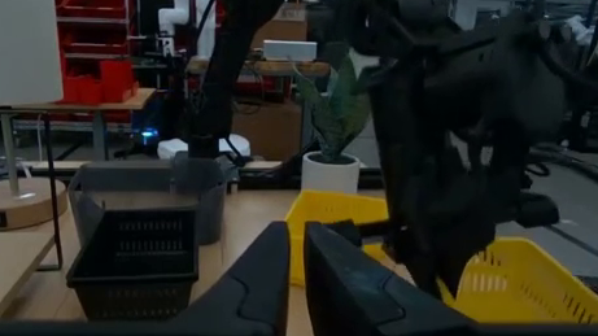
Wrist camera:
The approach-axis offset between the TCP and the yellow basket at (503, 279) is 272 mm.
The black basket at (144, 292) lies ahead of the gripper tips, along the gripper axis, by 221 mm.
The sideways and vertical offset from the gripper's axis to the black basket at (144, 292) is 119 mm left and 176 mm down.
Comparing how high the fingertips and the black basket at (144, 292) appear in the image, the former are higher.
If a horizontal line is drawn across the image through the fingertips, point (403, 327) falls below it.
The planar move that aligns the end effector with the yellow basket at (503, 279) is 237 mm right and 197 mm down.
